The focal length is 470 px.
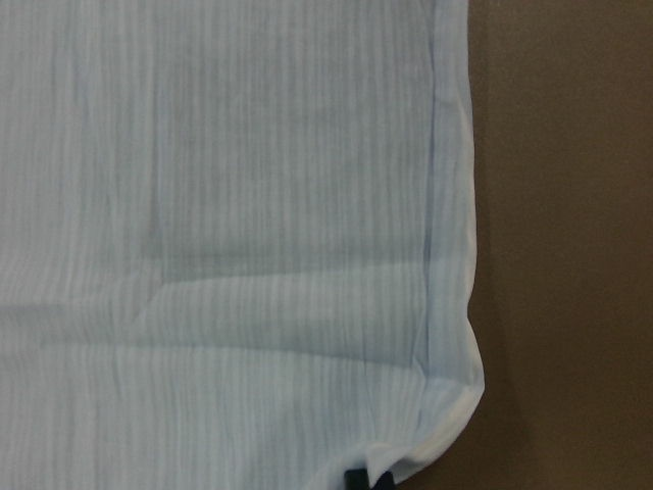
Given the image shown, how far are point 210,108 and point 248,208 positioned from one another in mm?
47

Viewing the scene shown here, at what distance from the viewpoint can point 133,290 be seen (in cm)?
20.0

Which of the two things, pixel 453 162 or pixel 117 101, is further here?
pixel 117 101

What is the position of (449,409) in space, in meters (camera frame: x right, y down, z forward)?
(0.045, 0.062, 0.176)

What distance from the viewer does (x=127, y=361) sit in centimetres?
19.9

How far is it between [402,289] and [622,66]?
0.407 ft

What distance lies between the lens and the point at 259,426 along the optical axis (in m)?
0.19

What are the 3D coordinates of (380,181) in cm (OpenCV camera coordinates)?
(2.1, -2.5, 19.2)

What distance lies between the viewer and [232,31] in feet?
0.67

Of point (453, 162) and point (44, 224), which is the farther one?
point (44, 224)

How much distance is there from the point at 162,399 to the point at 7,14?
188mm

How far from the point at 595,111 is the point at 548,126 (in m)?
0.02

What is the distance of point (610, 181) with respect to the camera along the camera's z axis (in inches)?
7.25

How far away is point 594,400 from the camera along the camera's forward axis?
18.1 centimetres

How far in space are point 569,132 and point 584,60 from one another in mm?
29

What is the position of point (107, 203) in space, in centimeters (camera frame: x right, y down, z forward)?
(-9.5, -1.7, 20.4)

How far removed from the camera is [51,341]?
202 millimetres

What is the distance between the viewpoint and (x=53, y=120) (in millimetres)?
209

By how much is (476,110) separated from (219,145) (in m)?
0.11

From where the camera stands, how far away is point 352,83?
19.6cm
